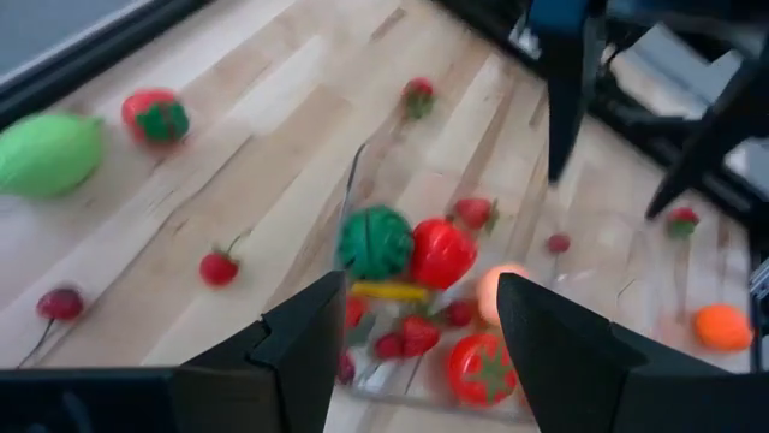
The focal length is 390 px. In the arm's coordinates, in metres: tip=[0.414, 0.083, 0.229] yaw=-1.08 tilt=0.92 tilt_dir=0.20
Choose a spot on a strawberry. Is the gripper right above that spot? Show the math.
Strawberry: at (421, 331)
Spot straight below the gripper: (302, 382)
Error right in the image: about 0.082 m
Error up in the image: about 0.037 m
Image right, in the arm's axes = (cos(yaw), sin(yaw)) = (cos(-1.08), sin(-1.08)) = (0.471, -0.882)
Image up, in the arm's axes = (-sin(yaw), cos(yaw)) = (0.882, 0.471)
Move = error right * image right + error up * image up = 0.082 * (0.471, -0.882) + 0.037 * (0.882, 0.471) = (0.071, -0.055) m
Goal = tip + move = (0.414, 0.083) + (0.071, -0.055) = (0.485, 0.028) m
Length of the move = sqrt(0.071^2 + (-0.055)^2) = 0.090 m
Lined up (within 0.02 m)? 0.090 >= 0.02, so no
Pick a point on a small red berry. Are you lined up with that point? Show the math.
Small red berry: at (559, 241)
Spot straight below the gripper: (302, 382)
Error right in the image: about 0.250 m
Error up in the image: about 0.145 m
Image right, in the arm's axes = (cos(yaw), sin(yaw)) = (cos(-1.08), sin(-1.08)) = (0.471, -0.882)
Image up, in the arm's axes = (-sin(yaw), cos(yaw)) = (0.882, 0.471)
Move = error right * image right + error up * image up = 0.250 * (0.471, -0.882) + 0.145 * (0.882, 0.471) = (0.246, -0.152) m
Goal = tip + move = (0.414, 0.083) + (0.246, -0.152) = (0.660, -0.069) m
Length of the move = sqrt(0.246^2 + (-0.152)^2) = 0.289 m
Lined up (within 0.02 m)? 0.289 >= 0.02, so no
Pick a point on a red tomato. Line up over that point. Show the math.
Red tomato: at (482, 372)
Spot straight below the gripper: (302, 382)
Error right in the image: about 0.121 m
Error up in the image: about 0.006 m
Image right, in the arm's axes = (cos(yaw), sin(yaw)) = (cos(-1.08), sin(-1.08)) = (0.471, -0.882)
Image up, in the arm's axes = (-sin(yaw), cos(yaw)) = (0.882, 0.471)
Move = error right * image right + error up * image up = 0.121 * (0.471, -0.882) + 0.006 * (0.882, 0.471) = (0.062, -0.104) m
Goal = tip + move = (0.414, 0.083) + (0.062, -0.104) = (0.476, -0.021) m
Length of the move = sqrt(0.062^2 + (-0.104)^2) = 0.121 m
Lined up before the move (within 0.02 m)? 0.121 >= 0.02, so no
